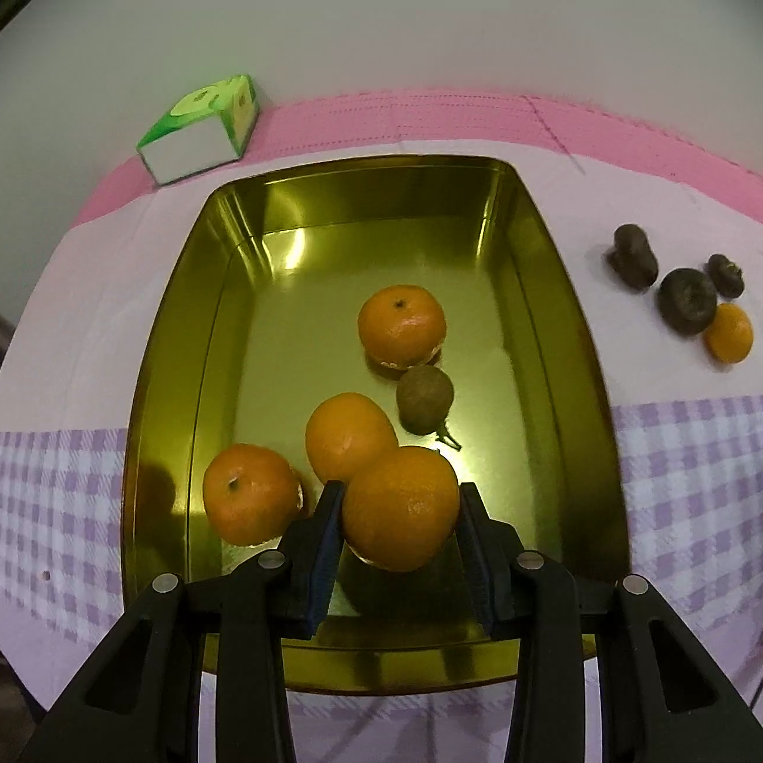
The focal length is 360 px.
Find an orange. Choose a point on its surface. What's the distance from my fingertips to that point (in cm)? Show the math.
Where the fingertips would meet: at (398, 491), depth ~ 13.1 cm
Orange: at (402, 502), depth ~ 9.8 cm
Ahead = object depth - fingertip depth = 9.8 - 13.1 = -3.3 cm
Right of the fingertips ~ 0.1 cm
Down from the fingertips ~ -0.6 cm
Straight-line distance = sqrt(ahead**2 + right**2 + down**2) = sqrt((-3.3)**2 + 0.1**2 + (-0.6)**2) = 3.4 cm
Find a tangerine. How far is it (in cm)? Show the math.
Location: (346, 433)
Edges: (308, 460), (381, 410)
Apparent span = sqrt((381 - 308)**2 + (460 - 410)**2) = 88 px
Physical span ~ 3.3 cm
Distance = focal length * physical span / apparent span = 360 * 3.3 / 88 = 13.5 cm
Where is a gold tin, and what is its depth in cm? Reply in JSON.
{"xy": [255, 335], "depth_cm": 17.9}
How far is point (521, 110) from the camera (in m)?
0.28
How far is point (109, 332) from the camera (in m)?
0.19
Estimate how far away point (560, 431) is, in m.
0.15
